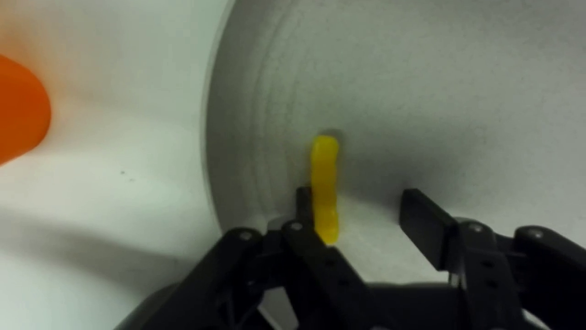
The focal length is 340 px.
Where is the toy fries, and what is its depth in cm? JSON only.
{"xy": [324, 183], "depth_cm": 16.0}
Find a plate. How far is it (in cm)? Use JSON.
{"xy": [435, 91], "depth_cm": 15.9}
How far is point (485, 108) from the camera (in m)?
0.160
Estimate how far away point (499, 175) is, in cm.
16.6
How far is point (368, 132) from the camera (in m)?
0.162
